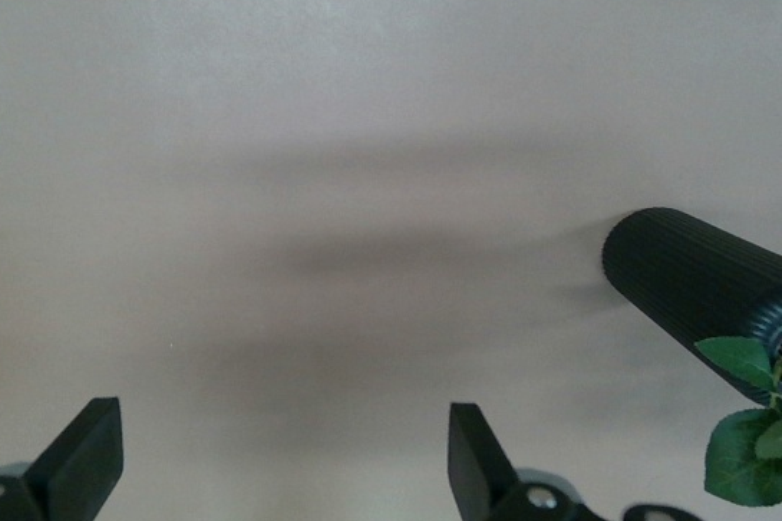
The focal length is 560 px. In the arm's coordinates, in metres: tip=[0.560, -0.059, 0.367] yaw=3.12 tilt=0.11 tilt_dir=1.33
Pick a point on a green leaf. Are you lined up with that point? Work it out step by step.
Green leaf: pixel (745, 480)
Spot straight below the gripper: (320, 185)
Offset right in the image ~ 0.237 m
Offset up in the image ~ -0.120 m
Image right, in the arm's axes = (cos(yaw), sin(yaw)) = (cos(3.12), sin(3.12)) = (-1.000, 0.022)
Image up, in the arm's axes = (-sin(yaw), cos(yaw)) = (-0.022, -1.000)
Move = offset right * image right + offset up * image up = 0.237 * (-1.000, 0.022) + (-0.120) * (-0.022, -1.000) = (-0.234, 0.125) m
Goal = tip + move = (0.560, -0.059) + (-0.234, 0.125) = (0.326, 0.066) m
Length of the move = sqrt((-0.234)**2 + 0.125**2) = 0.265 m
Lined up (within 0.02 m)? 0.265 >= 0.02, so no
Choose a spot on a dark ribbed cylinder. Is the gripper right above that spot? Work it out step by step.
Dark ribbed cylinder: pixel (700, 280)
Spot straight below the gripper: (320, 185)
Offset right in the image ~ 0.278 m
Offset up in the image ~ -0.048 m
Image right, in the arm's axes = (cos(yaw), sin(yaw)) = (cos(3.12), sin(3.12)) = (-1.000, 0.022)
Image up, in the arm's axes = (-sin(yaw), cos(yaw)) = (-0.022, -1.000)
Move = offset right * image right + offset up * image up = 0.278 * (-1.000, 0.022) + (-0.048) * (-0.022, -1.000) = (-0.277, 0.054) m
Goal = tip + move = (0.560, -0.059) + (-0.277, 0.054) = (0.283, -0.005) m
Length of the move = sqrt((-0.277)**2 + 0.054**2) = 0.282 m
Lined up (within 0.02 m)? 0.282 >= 0.02, so no
